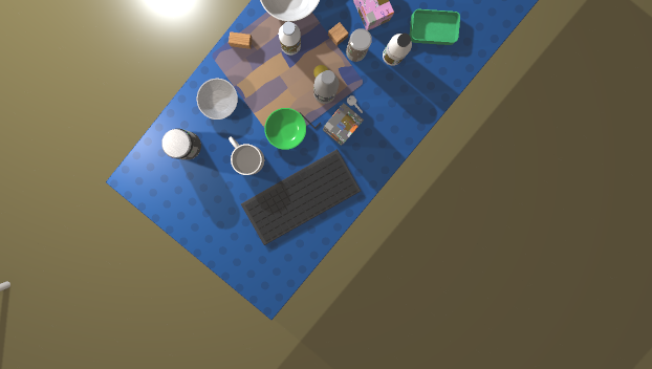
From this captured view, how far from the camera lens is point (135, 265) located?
203.1 cm

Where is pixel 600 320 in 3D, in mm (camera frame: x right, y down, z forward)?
(1089, 542, 2103)

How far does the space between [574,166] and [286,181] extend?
132.0cm

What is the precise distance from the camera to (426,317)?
6.820 ft

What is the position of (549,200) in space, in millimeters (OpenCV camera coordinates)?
(888, 64, 2081)

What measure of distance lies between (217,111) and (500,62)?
125.4 cm

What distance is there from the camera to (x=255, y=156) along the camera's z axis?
1.35 m

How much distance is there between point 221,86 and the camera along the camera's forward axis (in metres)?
1.33

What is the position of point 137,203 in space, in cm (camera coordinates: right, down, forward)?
(-52.1, 5.3, 134.7)

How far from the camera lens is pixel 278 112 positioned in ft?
4.37

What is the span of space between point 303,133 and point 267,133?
0.313ft

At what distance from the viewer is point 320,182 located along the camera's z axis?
1.35 m

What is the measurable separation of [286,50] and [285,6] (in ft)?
0.43

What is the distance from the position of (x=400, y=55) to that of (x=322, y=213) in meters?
0.46

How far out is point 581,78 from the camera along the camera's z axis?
2.07 meters

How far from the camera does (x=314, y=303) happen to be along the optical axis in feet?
6.76

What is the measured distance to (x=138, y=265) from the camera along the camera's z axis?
79.97 inches
